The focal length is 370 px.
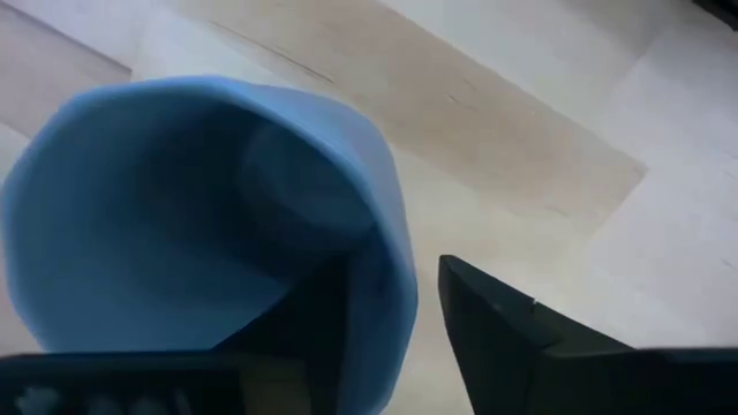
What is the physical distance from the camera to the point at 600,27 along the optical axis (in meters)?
0.14

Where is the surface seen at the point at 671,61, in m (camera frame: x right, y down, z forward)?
(0.115, -0.055, 0.141)

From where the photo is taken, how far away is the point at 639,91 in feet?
0.48

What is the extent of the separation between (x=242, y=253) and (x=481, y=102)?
0.379 ft

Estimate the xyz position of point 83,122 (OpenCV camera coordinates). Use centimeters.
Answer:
(-5.5, -1.6, 7.2)

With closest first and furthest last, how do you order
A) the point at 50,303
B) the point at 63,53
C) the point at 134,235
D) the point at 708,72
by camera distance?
1. the point at 50,303
2. the point at 134,235
3. the point at 708,72
4. the point at 63,53

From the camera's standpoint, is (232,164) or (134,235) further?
(232,164)

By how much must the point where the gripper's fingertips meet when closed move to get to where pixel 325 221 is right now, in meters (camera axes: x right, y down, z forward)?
(-0.029, -0.012, 0.058)

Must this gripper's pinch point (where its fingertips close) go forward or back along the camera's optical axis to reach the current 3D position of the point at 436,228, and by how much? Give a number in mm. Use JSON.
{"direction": "forward", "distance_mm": 63}

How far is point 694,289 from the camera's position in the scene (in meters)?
0.17

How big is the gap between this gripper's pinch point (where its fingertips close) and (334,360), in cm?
3.5

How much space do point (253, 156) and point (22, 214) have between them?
0.293 feet

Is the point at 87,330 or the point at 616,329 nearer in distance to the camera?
the point at 87,330

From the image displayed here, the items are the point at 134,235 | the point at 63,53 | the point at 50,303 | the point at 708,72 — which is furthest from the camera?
the point at 63,53

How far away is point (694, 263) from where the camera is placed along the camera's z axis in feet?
0.54

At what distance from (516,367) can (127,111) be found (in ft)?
0.29

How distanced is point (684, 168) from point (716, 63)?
40 mm

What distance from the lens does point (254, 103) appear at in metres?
0.07

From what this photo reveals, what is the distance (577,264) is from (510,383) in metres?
0.12

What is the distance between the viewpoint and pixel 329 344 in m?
0.08

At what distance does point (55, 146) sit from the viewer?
0.07 meters

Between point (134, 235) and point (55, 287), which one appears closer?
point (55, 287)

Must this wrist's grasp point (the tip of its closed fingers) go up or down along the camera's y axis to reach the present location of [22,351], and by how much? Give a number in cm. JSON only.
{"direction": "down", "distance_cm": 7.0}

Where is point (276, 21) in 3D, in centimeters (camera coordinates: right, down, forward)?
(-3.7, -7.5, 15.3)

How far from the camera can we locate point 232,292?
13.5 cm

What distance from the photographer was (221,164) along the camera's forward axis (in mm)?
150

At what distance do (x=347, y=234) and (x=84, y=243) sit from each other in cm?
9.7
